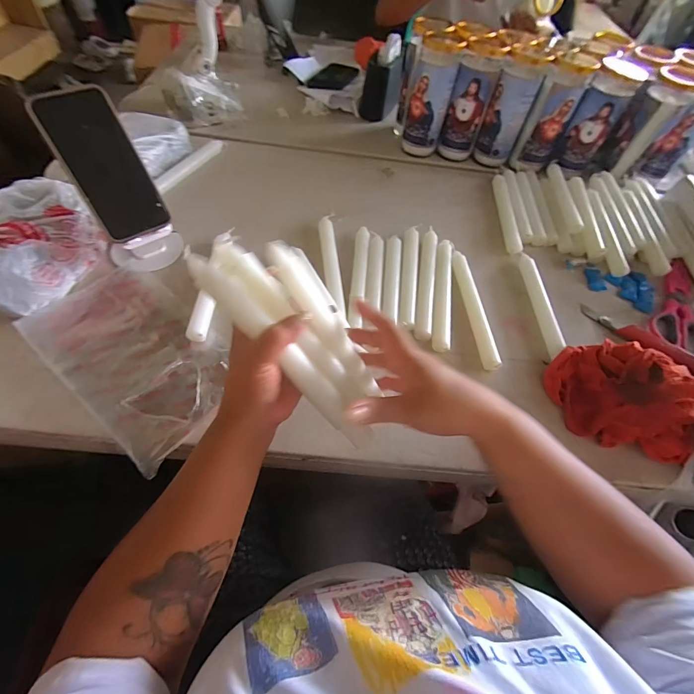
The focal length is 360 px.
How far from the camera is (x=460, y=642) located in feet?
0.671

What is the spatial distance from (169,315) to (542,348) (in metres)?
0.499

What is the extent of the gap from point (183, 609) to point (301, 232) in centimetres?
48.5

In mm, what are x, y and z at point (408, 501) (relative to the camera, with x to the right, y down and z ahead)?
(94, 238, 559)

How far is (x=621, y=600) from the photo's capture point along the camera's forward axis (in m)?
0.264

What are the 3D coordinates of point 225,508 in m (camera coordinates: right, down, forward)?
(-0.098, 0.131, 0.294)

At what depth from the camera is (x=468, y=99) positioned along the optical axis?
67.0 centimetres

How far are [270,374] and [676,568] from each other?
0.332m

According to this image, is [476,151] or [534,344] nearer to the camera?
[534,344]

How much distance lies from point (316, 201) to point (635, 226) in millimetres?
549

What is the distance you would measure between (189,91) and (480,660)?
91.5 cm

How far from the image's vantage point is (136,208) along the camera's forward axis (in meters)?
0.465

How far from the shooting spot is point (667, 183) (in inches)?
27.81

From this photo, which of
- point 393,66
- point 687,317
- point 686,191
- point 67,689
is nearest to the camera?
point 67,689

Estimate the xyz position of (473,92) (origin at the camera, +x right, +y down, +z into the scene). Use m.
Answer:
(0.230, -0.464, 0.661)

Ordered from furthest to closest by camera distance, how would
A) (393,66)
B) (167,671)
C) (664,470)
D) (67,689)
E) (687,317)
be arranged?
(393,66) > (687,317) > (664,470) > (167,671) > (67,689)

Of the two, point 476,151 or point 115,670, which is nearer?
point 115,670

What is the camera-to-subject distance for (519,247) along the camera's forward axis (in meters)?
0.587

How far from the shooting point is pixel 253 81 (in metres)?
0.885

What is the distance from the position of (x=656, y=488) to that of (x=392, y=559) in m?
0.319

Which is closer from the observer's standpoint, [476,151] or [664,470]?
[664,470]

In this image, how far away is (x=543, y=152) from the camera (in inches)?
28.11

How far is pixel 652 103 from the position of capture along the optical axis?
66.2 cm
